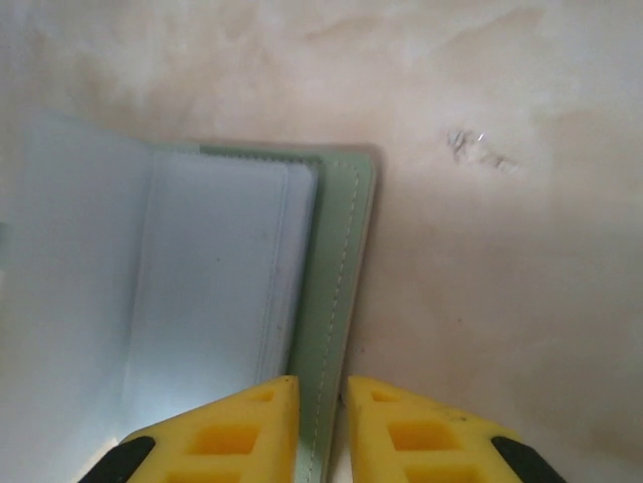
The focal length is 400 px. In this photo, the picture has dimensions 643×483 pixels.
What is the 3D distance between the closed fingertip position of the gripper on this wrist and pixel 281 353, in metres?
0.015

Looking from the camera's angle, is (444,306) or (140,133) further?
(140,133)

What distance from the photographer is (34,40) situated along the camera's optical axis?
17.4cm

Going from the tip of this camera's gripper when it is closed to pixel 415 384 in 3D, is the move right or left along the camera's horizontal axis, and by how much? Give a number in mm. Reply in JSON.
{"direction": "right", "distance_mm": 21}

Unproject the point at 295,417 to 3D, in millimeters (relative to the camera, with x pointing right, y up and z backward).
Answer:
(-6, -37, -85)

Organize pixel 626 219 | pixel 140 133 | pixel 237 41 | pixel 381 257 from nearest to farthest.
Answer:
pixel 626 219 → pixel 381 257 → pixel 237 41 → pixel 140 133

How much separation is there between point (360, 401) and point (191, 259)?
0.063 m

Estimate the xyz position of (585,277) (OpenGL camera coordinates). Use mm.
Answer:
(52, -6, -77)

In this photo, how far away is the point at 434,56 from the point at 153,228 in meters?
0.091

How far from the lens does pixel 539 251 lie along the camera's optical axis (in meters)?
0.081

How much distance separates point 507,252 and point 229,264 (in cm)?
6.8

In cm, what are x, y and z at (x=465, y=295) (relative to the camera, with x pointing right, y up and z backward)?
(3.2, -1.1, -8.7)

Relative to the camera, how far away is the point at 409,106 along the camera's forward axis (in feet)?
0.308

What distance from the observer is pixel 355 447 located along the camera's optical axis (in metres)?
0.076

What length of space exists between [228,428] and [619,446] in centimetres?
7.3

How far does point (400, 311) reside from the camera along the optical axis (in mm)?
94

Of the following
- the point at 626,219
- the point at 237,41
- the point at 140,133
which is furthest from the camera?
the point at 140,133

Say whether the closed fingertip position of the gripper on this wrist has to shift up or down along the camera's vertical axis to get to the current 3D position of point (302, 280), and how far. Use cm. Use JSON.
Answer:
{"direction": "up", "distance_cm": 2.7}

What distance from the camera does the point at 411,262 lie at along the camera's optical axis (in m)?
0.093

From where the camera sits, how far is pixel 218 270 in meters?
0.107

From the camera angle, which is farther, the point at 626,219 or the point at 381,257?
the point at 381,257

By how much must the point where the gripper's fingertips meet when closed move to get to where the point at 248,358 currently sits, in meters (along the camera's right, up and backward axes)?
(-0.020, 0.006, -0.010)

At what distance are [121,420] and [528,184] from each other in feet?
0.447

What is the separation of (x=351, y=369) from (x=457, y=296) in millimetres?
33

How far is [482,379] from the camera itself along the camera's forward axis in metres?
0.085

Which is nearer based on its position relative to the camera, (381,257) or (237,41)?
(381,257)

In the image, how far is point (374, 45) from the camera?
98 millimetres
